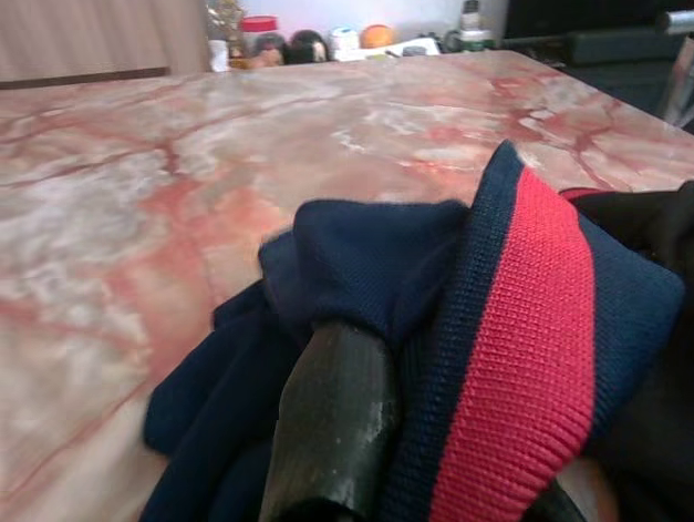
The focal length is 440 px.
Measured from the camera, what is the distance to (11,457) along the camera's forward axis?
0.179 metres

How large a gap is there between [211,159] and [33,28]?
56.9 cm

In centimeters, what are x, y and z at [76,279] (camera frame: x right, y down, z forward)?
(-16.7, 1.2, 27.5)

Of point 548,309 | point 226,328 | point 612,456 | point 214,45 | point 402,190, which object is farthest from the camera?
point 214,45

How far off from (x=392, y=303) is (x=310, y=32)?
1351mm

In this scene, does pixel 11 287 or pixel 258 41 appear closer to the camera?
pixel 11 287

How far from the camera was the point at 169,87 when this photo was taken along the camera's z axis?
647 millimetres

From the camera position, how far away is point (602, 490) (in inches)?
6.08

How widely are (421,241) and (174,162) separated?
15.03 inches

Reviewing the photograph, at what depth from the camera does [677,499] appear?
0.137m

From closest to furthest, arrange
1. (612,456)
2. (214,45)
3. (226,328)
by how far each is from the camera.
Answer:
(612,456), (226,328), (214,45)

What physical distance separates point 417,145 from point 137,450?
34.4cm

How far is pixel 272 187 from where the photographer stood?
36.6 centimetres

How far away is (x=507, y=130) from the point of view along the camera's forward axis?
45.2 cm

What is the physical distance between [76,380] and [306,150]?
286mm

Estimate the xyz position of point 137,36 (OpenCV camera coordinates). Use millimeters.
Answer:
(-356, -383, 757)

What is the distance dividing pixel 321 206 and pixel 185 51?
0.907m

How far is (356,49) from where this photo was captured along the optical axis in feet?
4.092

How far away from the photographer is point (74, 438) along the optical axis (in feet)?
0.605

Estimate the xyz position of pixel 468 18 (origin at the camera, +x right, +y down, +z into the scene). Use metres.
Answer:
(0.367, -0.729, 1.328)

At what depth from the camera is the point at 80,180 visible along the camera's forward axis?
401 mm

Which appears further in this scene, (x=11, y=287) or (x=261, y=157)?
(x=261, y=157)

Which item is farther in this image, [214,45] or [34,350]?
[214,45]
